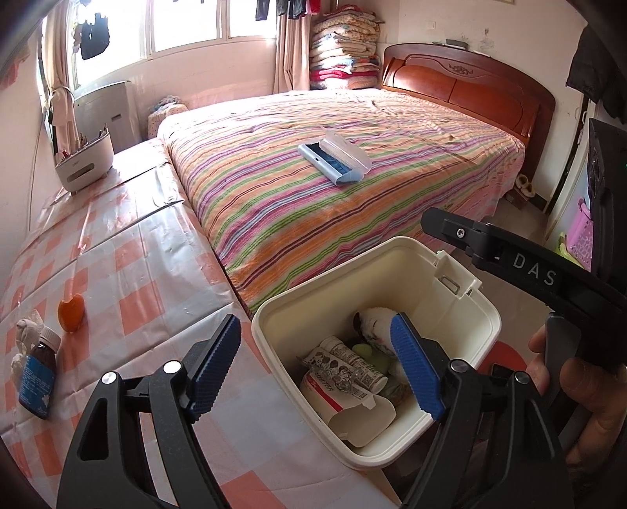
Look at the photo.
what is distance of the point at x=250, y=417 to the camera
It's roughly 14.6cm from the lens.

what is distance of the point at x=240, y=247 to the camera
It's roughly 30.0cm from the lens.

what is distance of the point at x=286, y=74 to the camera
It's roughly 210.7cm from the lens.

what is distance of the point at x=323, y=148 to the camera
It's roughly 45.1cm from the lens.

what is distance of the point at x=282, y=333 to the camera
It's roughly 23.6cm from the lens.

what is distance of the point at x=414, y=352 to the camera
It's roughly 8.7cm from the lens.

